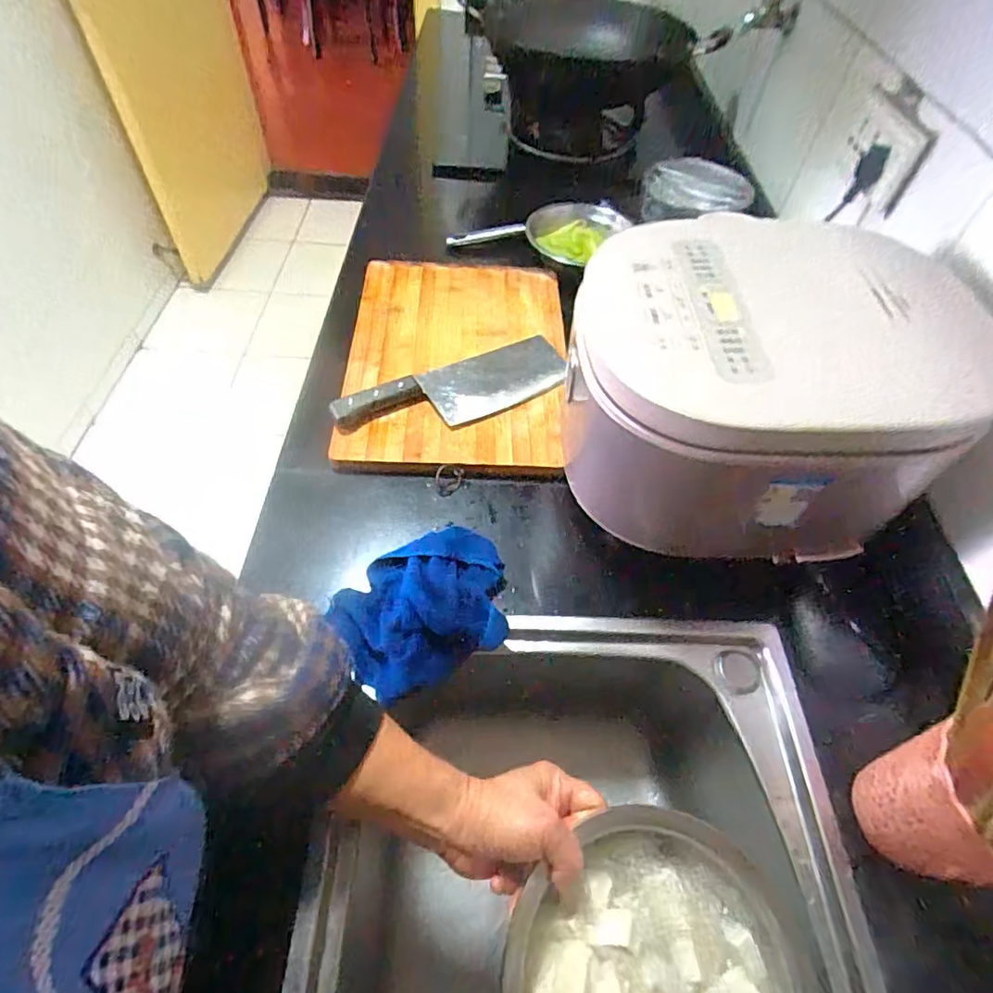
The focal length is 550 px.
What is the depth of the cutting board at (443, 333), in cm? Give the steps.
Endpoints: (341, 388), (562, 390)
Real size ≈ 26.4 cm
Apparent size = sqrt((562 - 341)^2 + (390 - 388)^2) = 221 px
Distance from the camera = focal length * real size / apparent size = 550 * 26.4 / 221 = 65.7 cm
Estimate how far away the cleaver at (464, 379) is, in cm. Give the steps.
Endpoints: (338, 427), (563, 358)
Real size ≈ 26.3 cm
Apparent size = sqrt((563 - 338)^2 + (427 - 358)^2) = 235 px
Distance from the camera = focal length * real size / apparent size = 550 * 26.3 / 235 = 61.6 cm
